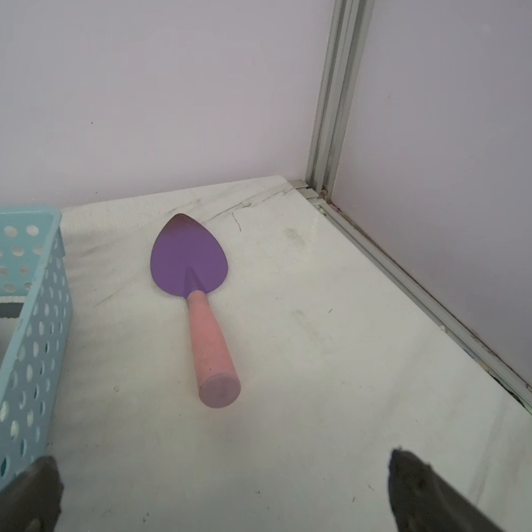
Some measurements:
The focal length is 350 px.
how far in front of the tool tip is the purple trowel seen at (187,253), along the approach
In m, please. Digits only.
0.241
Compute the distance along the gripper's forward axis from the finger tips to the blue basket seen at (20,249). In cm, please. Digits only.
17.1
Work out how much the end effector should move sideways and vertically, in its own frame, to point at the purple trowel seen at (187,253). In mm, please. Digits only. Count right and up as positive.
-34, -42
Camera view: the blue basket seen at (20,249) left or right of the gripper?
left
